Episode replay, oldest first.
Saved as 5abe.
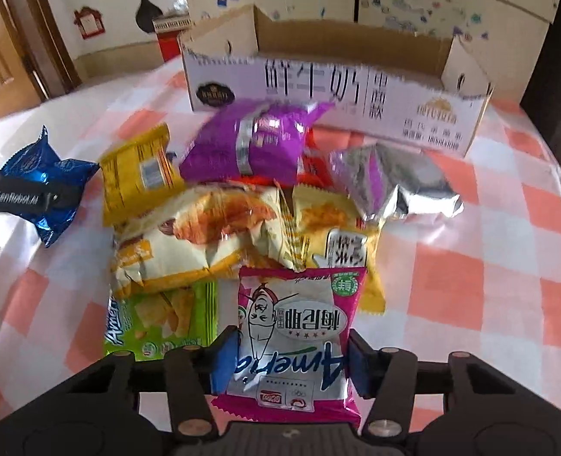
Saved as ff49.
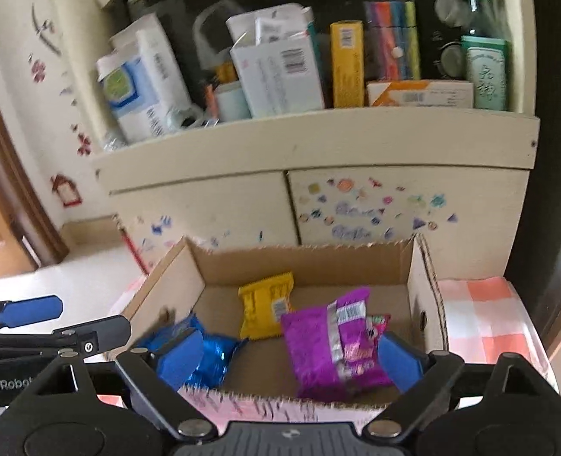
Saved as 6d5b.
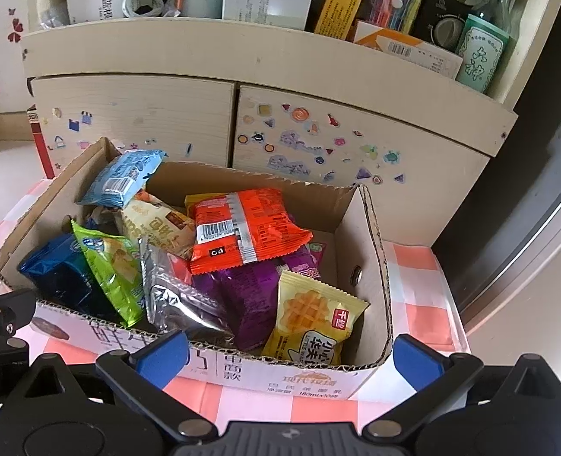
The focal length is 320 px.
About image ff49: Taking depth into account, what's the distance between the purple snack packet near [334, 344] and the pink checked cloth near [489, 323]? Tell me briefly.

Straight line: 19.1 centimetres.

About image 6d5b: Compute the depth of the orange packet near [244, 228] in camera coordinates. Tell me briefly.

Around 24.8 centimetres.

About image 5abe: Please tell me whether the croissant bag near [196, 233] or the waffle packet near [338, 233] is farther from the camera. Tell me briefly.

The waffle packet.

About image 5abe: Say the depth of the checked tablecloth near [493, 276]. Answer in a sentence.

That's 19.5 centimetres.

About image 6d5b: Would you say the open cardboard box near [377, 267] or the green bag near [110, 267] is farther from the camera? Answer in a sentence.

The more distant is the open cardboard box.

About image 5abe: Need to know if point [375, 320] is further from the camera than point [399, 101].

no

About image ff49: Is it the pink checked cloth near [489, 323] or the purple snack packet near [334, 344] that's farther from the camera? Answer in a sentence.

The pink checked cloth lies farther out.

